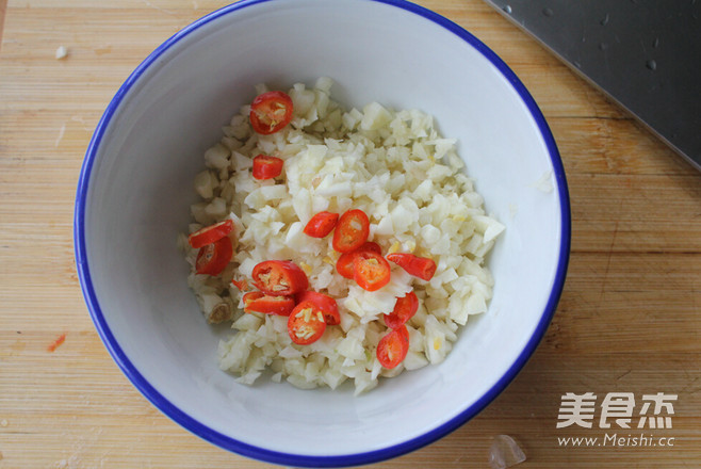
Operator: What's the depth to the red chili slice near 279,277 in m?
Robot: 0.196 m
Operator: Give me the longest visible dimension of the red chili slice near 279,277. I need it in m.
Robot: 0.013 m
